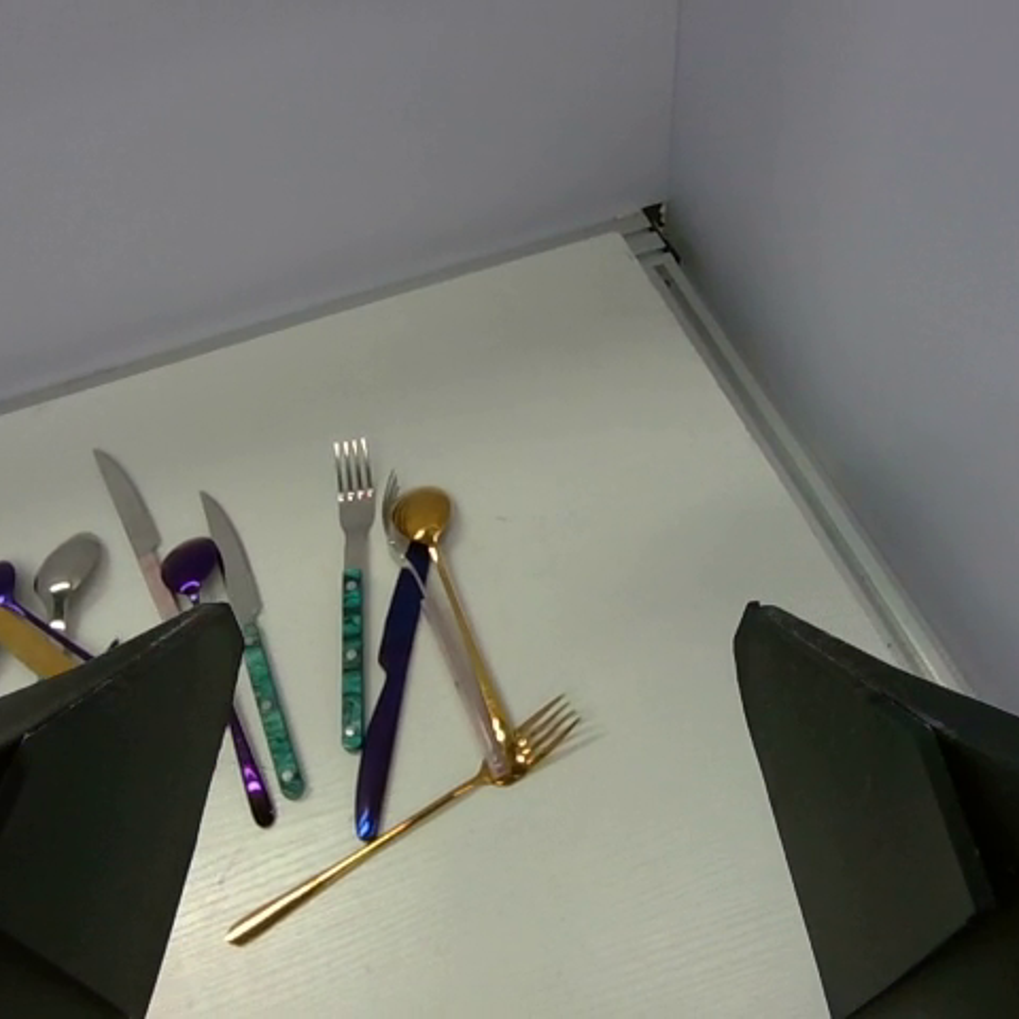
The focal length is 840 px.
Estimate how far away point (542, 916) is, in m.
0.410
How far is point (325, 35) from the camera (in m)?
0.536
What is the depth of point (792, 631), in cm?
12.2
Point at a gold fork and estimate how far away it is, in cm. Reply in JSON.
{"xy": [557, 720], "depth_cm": 46.3}
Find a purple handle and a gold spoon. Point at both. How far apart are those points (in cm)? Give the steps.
Purple handle: pixel (406, 606), depth ≈ 51.2 cm
Gold spoon: pixel (425, 510), depth ≈ 54.5 cm
Gap across the image ≈ 5.9 cm
Depth gap = 54.5 − 51.2 = 3.3 cm
Total distance = √(gap across the image² + depth gap²) = √(5.9² + 3.3²) = 6.8 cm
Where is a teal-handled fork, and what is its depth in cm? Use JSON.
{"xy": [349, 455], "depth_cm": 58.8}
